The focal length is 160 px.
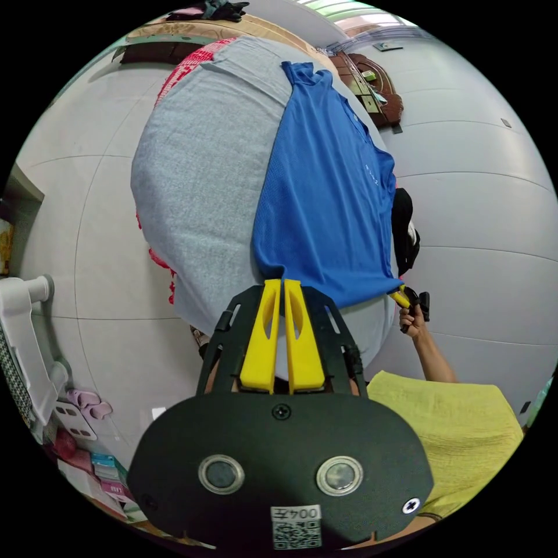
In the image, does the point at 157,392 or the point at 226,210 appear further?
the point at 157,392

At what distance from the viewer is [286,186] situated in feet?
0.59

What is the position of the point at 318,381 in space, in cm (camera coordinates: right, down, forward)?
(1.5, 4.1, 6.1)

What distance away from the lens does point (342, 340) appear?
0.08m

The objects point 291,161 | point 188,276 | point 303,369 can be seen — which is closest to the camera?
point 303,369

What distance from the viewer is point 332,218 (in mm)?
250

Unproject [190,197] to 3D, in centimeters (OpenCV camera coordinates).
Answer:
(-8.4, -7.9, 12.3)

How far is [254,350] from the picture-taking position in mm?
72

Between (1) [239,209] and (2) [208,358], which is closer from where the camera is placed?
(2) [208,358]

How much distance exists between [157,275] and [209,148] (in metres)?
0.82

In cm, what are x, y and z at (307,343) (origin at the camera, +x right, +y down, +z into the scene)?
(1.2, 2.9, 7.6)

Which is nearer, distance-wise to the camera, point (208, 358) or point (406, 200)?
point (208, 358)

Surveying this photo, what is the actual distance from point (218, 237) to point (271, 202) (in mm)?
76

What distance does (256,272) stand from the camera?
17.9 cm

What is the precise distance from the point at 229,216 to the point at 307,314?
12.4cm

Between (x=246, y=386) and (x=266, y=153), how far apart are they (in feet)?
0.79

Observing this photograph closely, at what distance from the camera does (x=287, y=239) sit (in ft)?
0.64

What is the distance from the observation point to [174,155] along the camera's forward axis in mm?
104

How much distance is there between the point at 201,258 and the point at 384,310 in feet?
2.18

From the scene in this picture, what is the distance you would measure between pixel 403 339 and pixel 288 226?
1.20 metres

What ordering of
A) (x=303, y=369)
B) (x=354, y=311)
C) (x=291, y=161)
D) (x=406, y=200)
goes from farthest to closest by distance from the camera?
(x=406, y=200)
(x=354, y=311)
(x=291, y=161)
(x=303, y=369)

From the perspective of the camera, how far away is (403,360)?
0.90 meters

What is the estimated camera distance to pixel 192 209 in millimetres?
126
